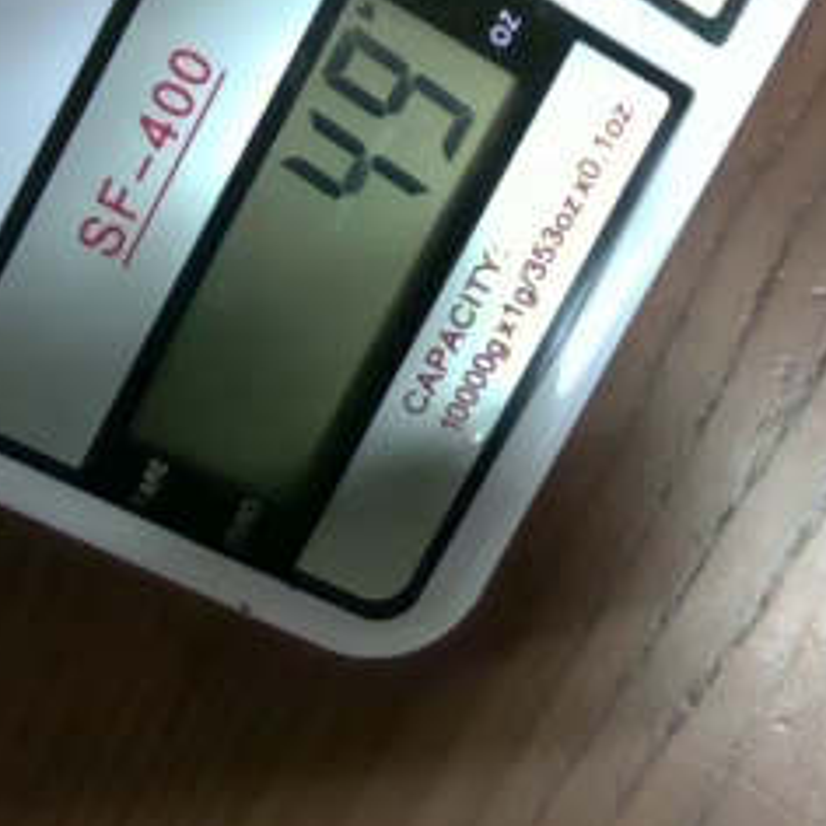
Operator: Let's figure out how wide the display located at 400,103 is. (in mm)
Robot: 19 mm.
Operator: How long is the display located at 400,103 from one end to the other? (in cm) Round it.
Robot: 5 cm.
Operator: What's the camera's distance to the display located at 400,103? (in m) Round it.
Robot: 0.12 m.
